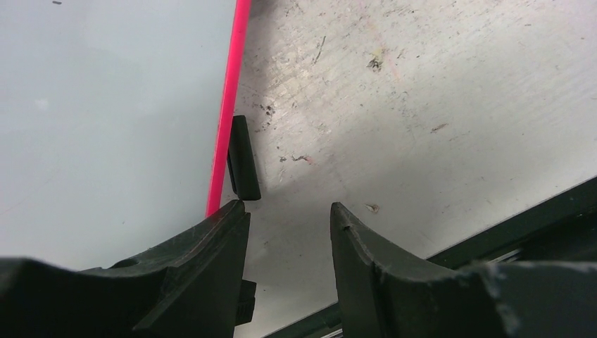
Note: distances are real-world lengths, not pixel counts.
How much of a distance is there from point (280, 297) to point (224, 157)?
0.09 meters

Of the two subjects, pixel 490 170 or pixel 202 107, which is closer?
pixel 202 107

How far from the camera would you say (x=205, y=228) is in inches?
4.07

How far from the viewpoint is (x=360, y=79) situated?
5.67 inches

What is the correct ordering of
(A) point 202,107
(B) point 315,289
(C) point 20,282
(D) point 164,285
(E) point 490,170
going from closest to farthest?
(C) point 20,282, (D) point 164,285, (A) point 202,107, (E) point 490,170, (B) point 315,289

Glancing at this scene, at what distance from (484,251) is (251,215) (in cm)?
12.2

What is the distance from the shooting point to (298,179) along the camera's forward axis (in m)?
0.16

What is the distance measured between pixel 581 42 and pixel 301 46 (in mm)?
122

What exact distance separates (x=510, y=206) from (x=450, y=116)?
0.05 m

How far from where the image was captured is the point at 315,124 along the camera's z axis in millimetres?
150

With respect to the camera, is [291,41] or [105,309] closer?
[105,309]

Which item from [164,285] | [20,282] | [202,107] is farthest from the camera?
[202,107]

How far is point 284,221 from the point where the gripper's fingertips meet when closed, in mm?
15

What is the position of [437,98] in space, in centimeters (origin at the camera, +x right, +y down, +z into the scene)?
(6.6, -3.5, 14.2)

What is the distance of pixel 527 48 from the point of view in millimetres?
134

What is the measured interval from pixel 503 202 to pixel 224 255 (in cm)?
13.4

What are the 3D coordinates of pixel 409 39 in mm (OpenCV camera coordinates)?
(52, -61, 139)

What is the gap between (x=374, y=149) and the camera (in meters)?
0.15

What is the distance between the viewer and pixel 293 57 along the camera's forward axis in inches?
5.73

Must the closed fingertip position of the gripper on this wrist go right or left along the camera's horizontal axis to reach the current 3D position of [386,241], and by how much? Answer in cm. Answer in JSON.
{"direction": "right", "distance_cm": 3.3}

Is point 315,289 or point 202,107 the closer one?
point 202,107

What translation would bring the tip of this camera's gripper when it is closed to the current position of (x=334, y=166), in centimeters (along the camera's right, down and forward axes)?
(2.4, -2.0, 0.4)

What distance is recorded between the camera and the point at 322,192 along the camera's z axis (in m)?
0.16

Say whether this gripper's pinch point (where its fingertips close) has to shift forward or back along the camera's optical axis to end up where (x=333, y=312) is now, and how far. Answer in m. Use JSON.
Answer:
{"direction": "forward", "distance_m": 0.020}

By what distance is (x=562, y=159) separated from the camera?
14.1 centimetres

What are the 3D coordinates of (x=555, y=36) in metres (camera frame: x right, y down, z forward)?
(0.114, -0.060, 0.132)

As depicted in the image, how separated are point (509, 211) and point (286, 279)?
0.389 feet
